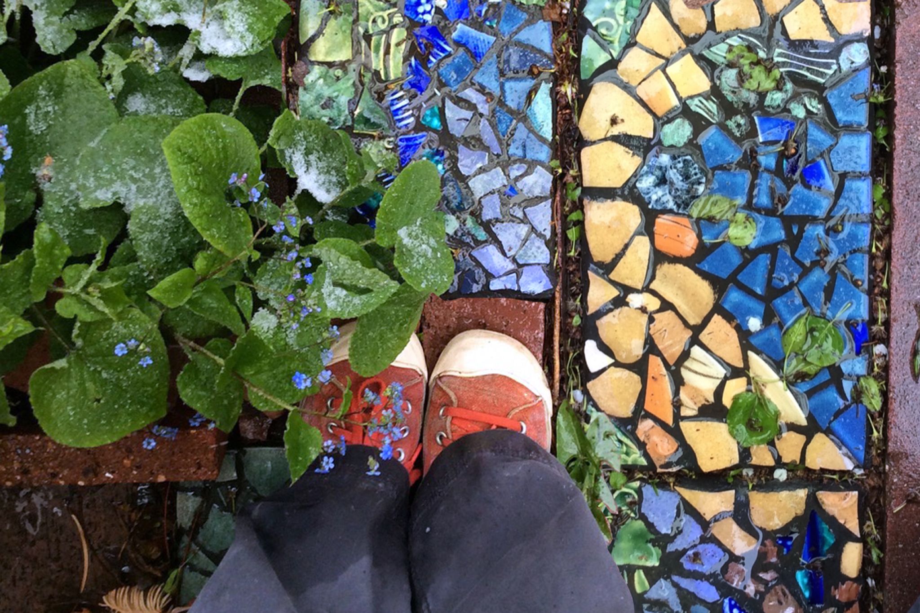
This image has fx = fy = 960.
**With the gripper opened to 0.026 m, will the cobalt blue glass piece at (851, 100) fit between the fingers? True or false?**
false

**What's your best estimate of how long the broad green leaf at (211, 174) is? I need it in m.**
around 0.093 m

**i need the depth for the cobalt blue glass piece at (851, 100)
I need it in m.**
around 0.900 m

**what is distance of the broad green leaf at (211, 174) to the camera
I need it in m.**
around 0.631 m

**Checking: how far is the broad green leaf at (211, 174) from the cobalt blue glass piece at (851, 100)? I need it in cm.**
around 60.4 cm

